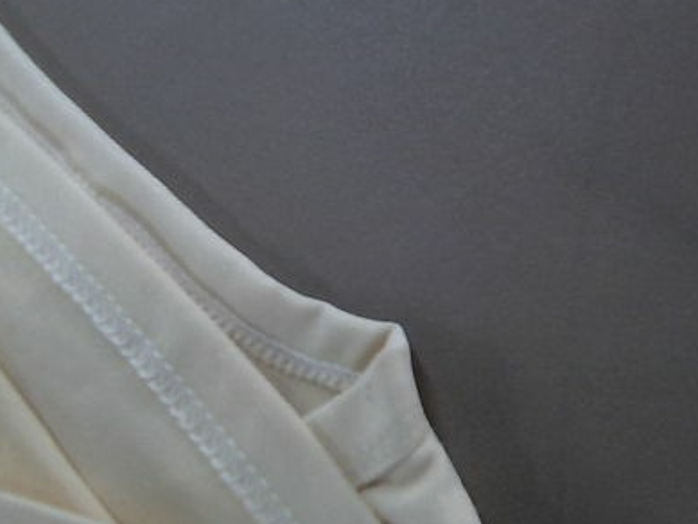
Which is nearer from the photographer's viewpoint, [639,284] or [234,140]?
[639,284]

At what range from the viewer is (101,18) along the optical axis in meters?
0.207

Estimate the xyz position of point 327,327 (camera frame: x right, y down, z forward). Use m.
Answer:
(-0.004, 0.014, 0.176)

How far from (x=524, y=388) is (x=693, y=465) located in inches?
1.37

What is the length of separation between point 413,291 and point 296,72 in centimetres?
5.8

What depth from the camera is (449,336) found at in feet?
0.560

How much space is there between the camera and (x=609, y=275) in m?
0.165

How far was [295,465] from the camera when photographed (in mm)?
168

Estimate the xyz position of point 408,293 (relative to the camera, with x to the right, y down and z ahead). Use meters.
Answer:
(0.013, 0.007, 0.174)

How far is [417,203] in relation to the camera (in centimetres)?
17.7

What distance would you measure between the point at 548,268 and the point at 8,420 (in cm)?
12.1

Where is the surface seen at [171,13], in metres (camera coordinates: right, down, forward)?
(-0.042, -0.059, 0.202)

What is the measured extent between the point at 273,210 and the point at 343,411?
0.047 m

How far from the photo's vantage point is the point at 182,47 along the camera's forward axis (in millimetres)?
199

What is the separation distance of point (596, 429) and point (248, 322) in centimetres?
7.6

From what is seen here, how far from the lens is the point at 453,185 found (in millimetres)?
176

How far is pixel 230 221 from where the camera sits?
0.187 m

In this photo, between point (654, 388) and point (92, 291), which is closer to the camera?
point (654, 388)

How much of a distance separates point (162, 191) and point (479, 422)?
89 millimetres

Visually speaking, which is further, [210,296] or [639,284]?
[210,296]

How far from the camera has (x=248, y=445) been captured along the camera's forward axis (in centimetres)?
17.0
